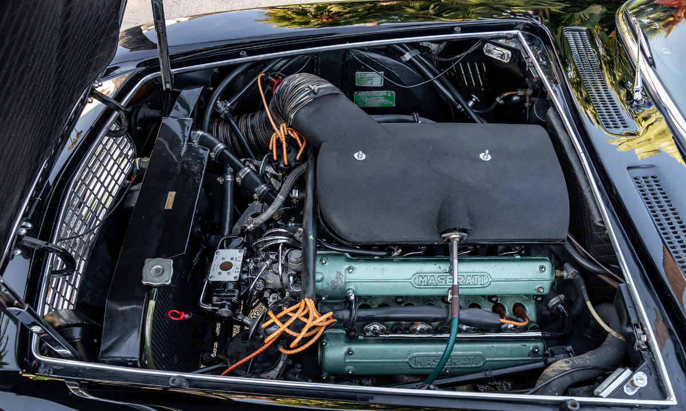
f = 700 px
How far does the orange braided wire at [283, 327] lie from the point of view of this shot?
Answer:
1.50 meters.
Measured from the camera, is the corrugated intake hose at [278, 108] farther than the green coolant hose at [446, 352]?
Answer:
Yes.
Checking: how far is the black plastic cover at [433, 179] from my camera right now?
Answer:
1.59 meters.
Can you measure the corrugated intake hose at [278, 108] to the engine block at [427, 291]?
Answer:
0.61 meters.
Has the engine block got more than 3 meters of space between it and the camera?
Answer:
No.
